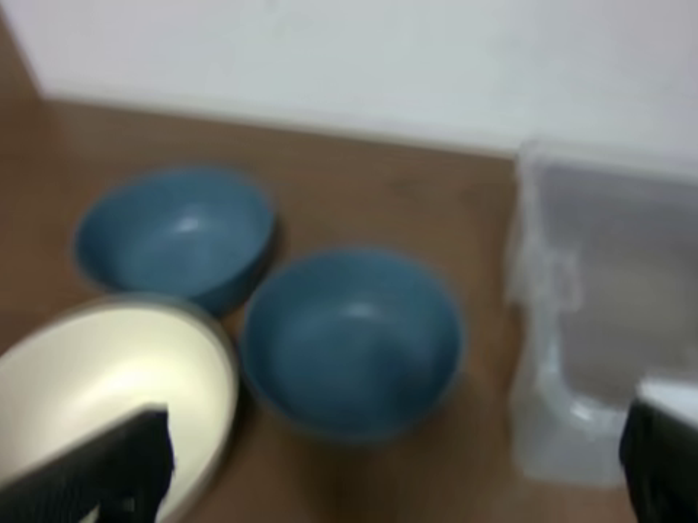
Prompt: I want to know how far point [406, 310] is from the camera.
Response: 428 millimetres

Prompt: For this image, determine the depth of point [349, 111].
Response: 636 millimetres

Prompt: Please report the distance between the lens and point [415, 177].
Response: 564 millimetres

Prompt: What's the distance between point [406, 310] and point [51, 381]?
Response: 282 millimetres

